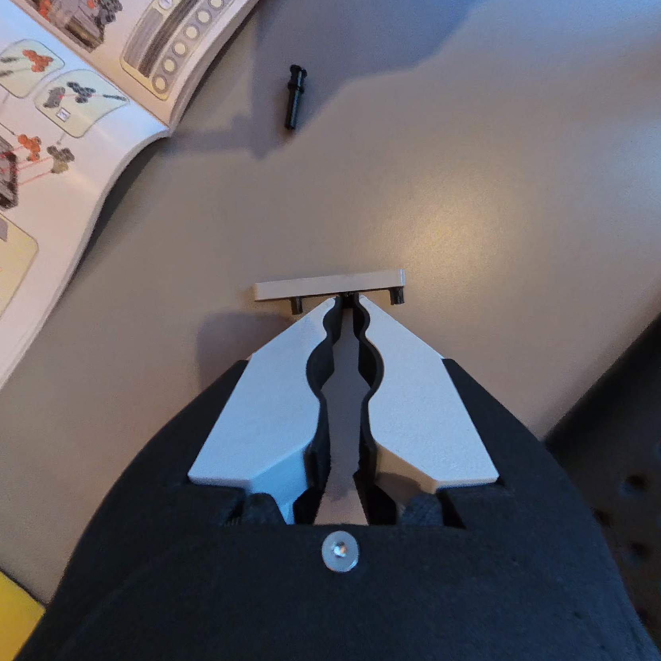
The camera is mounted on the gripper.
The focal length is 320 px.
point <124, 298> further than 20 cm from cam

no

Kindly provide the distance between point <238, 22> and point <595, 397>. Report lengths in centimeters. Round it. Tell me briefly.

23 cm or so.

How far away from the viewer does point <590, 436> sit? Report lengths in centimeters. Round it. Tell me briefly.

Approximately 14 cm.

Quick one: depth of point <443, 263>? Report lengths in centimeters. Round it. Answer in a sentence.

Its depth is about 15 cm.

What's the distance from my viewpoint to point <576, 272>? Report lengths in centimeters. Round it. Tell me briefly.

About 14 cm.

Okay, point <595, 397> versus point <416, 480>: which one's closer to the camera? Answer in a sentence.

Point <416, 480> sits closer.

